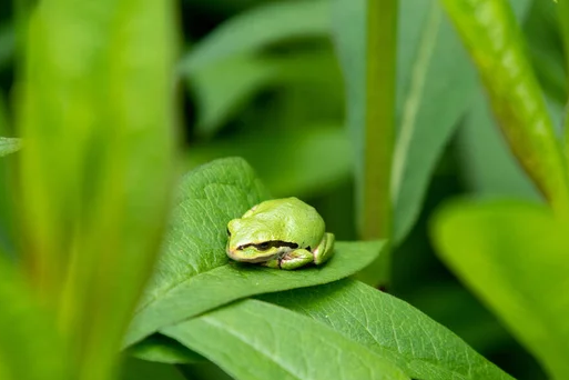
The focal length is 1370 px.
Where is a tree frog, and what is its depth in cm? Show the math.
Pixel: (280, 236)
Opposite edges: (226, 232), (334, 236)
Size in the image = √((334 − 226)² + (236 − 232)²) = 108 px
True size ≈ 3.2 cm
Depth = focal length × true size / size in the image = 1370 × 3.2 / 108 = 40.6 cm
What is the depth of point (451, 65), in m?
0.464
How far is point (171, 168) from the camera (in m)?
0.235
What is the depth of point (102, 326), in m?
0.247
